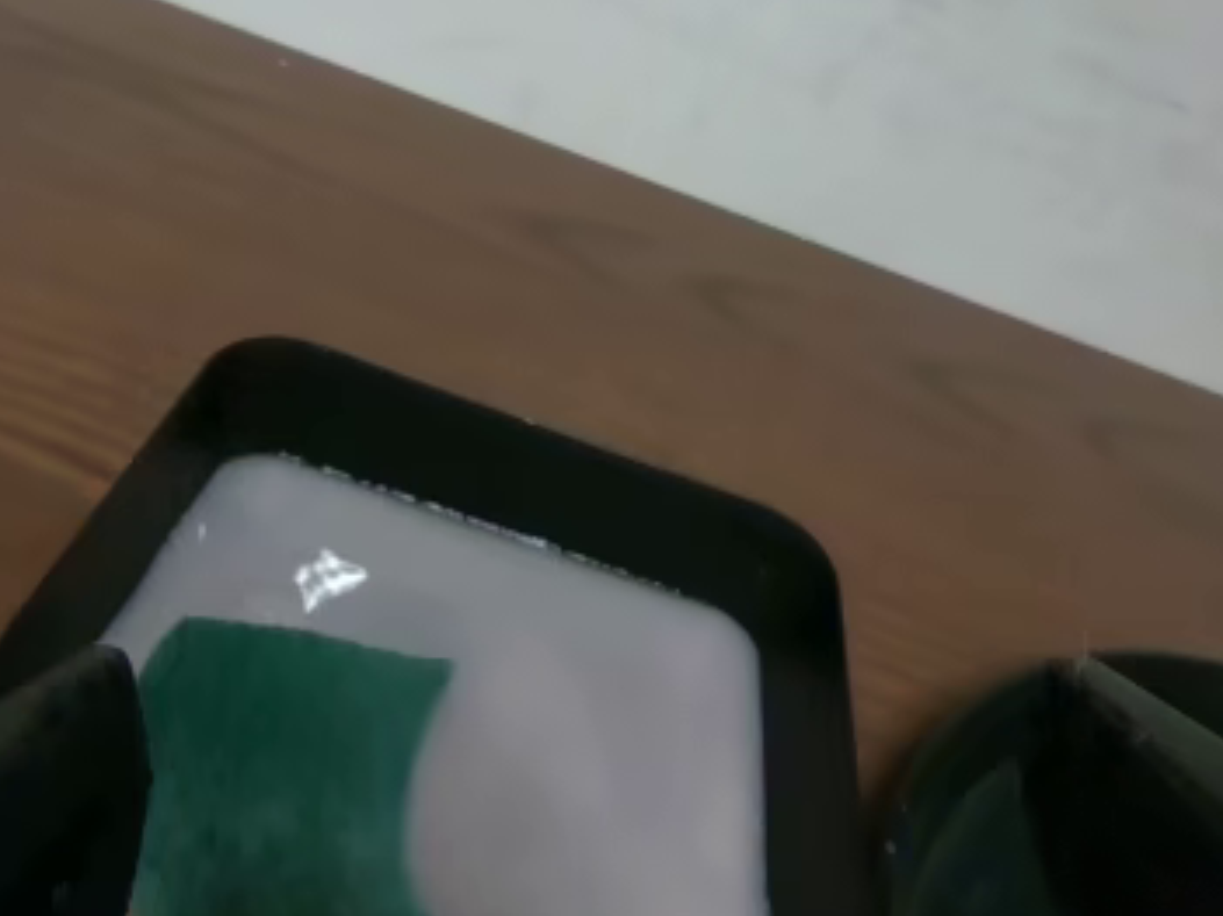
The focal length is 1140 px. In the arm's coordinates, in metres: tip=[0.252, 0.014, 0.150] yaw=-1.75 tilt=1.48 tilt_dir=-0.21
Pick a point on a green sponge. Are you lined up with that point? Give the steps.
Green sponge: at (287, 712)
Where the gripper would land if lowered vertically: below the picture
Error right in the picture: about -0.018 m
Error up in the picture: about 0.096 m
Picture right, in the arm's axes = (cos(yaw), sin(yaw)) = (cos(-1.75), sin(-1.75)) = (-0.178, -0.984)
Picture up, in the arm's axes = (-sin(yaw), cos(yaw)) = (0.984, -0.178)
Move = error right * picture right + error up * picture up = -0.018 * (-0.178, -0.984) + 0.096 * (0.984, -0.178) = (0.098, 0.001) m
Goal = tip + move = (0.252, 0.014) + (0.098, 0.001) = (0.350, 0.015) m
Length of the move = sqrt(0.098^2 + 0.001^2) = 0.098 m
Lined up (within 0.02 m)? 0.098 >= 0.02, so no
